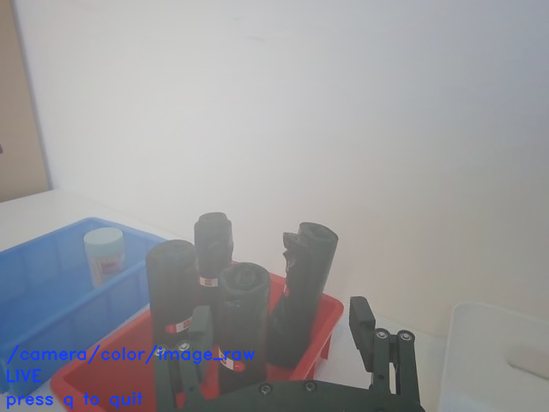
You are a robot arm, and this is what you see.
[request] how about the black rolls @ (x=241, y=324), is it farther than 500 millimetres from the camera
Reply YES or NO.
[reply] NO
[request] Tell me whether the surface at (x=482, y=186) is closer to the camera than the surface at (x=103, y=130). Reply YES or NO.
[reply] YES
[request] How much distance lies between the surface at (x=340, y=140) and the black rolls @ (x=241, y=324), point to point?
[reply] My estimate is 270 millimetres.
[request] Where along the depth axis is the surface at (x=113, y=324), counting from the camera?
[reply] 415 millimetres from the camera.
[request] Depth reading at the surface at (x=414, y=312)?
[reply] The depth is 453 millimetres.
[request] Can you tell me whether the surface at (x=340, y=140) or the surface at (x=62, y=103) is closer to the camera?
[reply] Looks like the surface at (x=340, y=140).
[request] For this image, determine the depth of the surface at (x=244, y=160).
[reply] Somewhere near 518 millimetres.
